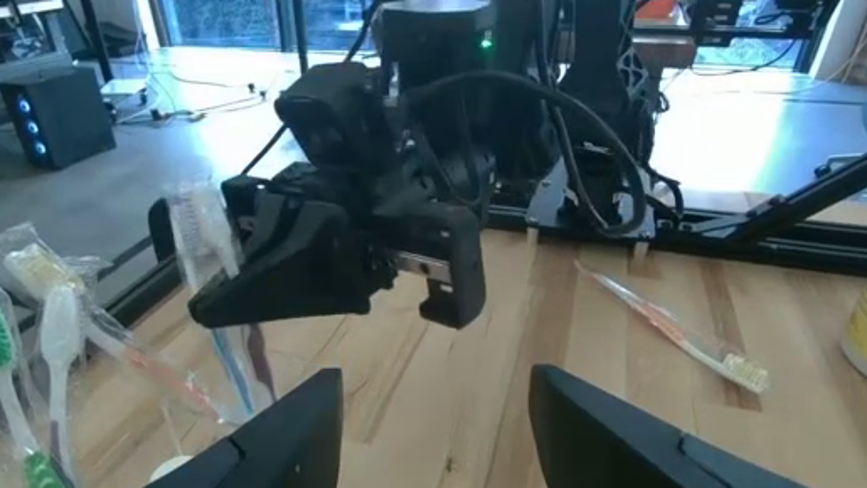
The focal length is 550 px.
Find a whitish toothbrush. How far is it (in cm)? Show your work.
Location: (61, 317)
Edge pixels: (61, 285), (61, 463)
Size in the image = 463 - 285 = 178 px
Real size ≈ 7.1 cm
Depth = focal length × real size / size in the image = 550 × 7.1 / 178 = 21.9 cm
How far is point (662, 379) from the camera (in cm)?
39.7
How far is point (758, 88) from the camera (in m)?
4.004
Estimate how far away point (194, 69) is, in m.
4.833
